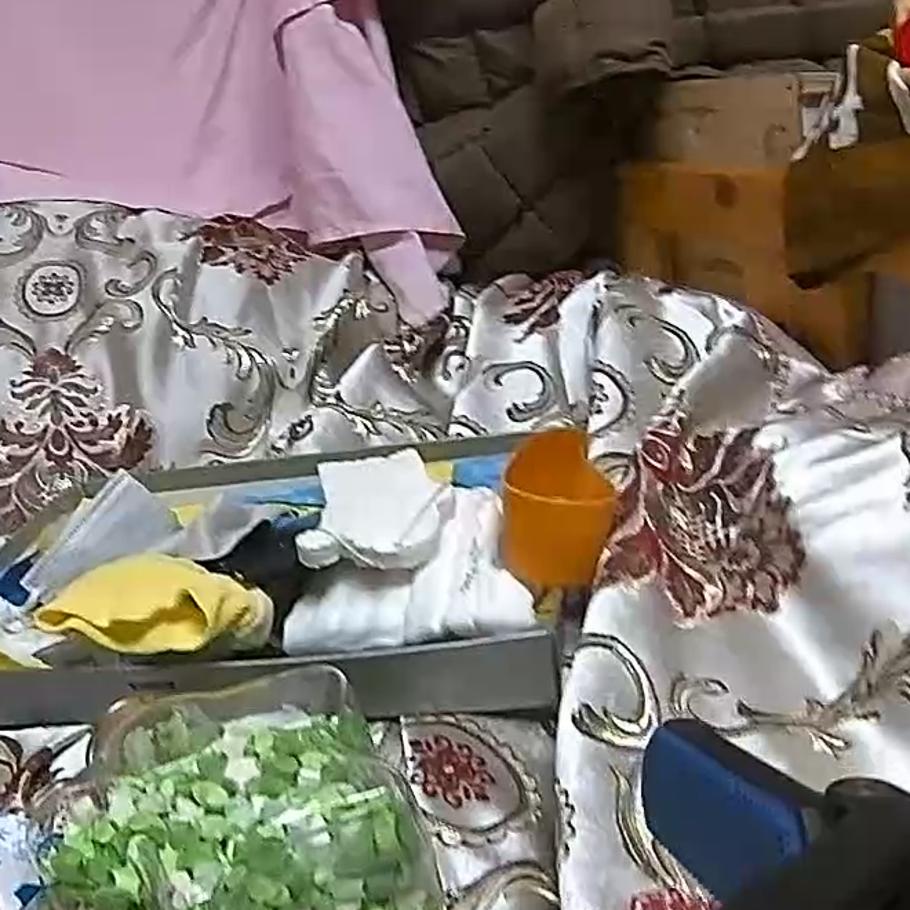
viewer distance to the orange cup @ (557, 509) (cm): 43
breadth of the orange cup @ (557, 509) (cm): 5
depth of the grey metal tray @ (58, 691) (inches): 19
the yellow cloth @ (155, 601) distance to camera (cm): 44
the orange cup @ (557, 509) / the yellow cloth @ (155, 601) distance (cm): 18
